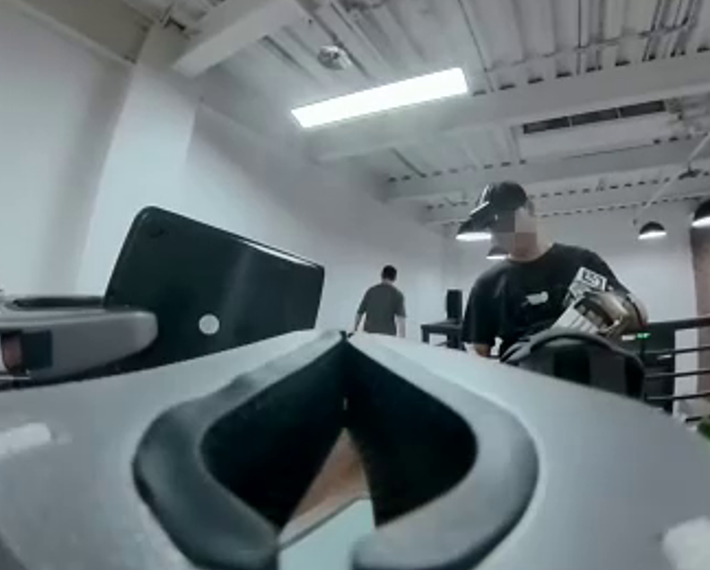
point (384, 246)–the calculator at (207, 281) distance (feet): 15.3
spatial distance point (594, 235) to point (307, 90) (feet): 16.0
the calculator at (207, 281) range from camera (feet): 0.7
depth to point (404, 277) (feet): 17.3
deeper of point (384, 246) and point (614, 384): point (384, 246)
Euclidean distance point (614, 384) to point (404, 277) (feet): 15.7
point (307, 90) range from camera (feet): 8.3
